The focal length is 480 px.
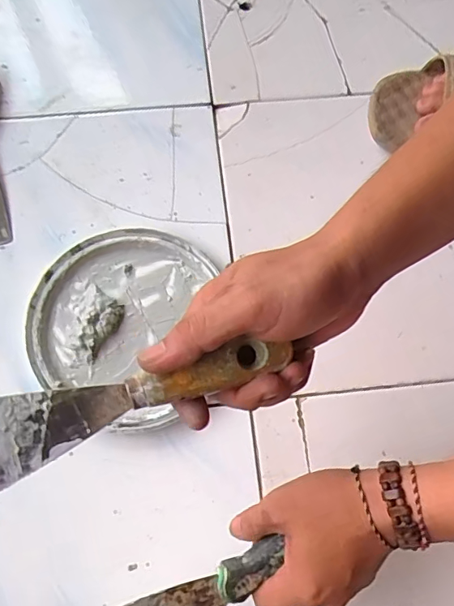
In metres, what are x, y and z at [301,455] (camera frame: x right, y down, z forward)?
(0.063, 0.128, 0.397)

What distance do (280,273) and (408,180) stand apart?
8.6 cm

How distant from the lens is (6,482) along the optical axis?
8.66 inches

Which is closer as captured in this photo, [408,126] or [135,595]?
[135,595]

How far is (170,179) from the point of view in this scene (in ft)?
1.55

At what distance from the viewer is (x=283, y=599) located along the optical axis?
289 millimetres

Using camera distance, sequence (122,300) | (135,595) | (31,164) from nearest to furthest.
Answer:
(135,595), (122,300), (31,164)

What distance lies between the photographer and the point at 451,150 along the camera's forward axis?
25.5cm

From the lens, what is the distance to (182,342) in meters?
0.23

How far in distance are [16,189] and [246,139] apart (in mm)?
230

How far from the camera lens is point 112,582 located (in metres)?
0.36

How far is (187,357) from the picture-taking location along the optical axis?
0.23 meters

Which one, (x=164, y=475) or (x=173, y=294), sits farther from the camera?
(x=173, y=294)

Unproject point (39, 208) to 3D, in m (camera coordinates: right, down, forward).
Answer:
(-0.177, -0.088, 0.460)

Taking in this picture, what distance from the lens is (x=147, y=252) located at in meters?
0.44

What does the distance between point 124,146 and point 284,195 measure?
162 mm

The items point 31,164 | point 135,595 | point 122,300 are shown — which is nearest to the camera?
point 135,595

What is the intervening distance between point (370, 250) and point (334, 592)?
0.20 metres

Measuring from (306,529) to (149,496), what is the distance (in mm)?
147

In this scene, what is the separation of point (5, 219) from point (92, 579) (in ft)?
1.06

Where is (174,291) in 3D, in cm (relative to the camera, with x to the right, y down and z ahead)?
(-4.7, -1.0, 43.2)

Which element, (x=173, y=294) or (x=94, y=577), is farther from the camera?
(x=173, y=294)

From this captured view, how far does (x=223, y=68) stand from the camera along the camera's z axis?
52.3 cm
